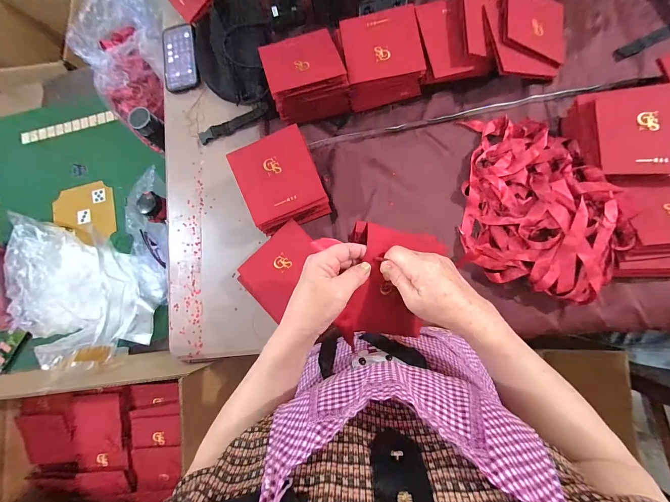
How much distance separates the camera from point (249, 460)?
0.245 meters

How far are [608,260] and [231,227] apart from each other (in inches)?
26.30

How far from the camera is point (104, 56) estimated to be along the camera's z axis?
72.5 centimetres

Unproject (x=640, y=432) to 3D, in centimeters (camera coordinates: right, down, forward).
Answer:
(119.1, 70.5, 113.0)

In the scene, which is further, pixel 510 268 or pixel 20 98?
pixel 20 98

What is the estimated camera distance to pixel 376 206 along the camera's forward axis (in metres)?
0.576

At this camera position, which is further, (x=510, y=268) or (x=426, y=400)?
(x=510, y=268)

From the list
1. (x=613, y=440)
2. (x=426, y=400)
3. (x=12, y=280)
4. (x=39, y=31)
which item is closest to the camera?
(x=426, y=400)

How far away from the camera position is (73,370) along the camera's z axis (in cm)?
64.0

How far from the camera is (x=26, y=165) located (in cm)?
102.6

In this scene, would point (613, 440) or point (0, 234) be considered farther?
point (0, 234)

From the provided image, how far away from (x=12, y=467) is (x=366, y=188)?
1098 millimetres

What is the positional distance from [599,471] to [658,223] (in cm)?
44.2

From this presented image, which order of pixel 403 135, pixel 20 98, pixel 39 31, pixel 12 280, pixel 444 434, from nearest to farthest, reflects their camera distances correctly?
pixel 444 434 < pixel 403 135 < pixel 12 280 < pixel 20 98 < pixel 39 31

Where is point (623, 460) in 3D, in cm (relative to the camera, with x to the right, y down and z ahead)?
(27.5, 20.0, 27.7)

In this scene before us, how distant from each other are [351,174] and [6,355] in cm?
120.9

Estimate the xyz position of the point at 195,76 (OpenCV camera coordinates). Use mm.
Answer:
(-314, -395, 655)

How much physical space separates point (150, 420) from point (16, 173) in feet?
3.242

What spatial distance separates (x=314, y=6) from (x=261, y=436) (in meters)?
0.773

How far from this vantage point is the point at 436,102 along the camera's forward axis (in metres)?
0.594

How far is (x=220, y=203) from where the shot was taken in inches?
24.43

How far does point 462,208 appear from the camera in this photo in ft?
1.826

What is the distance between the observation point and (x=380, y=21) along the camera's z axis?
0.552 m
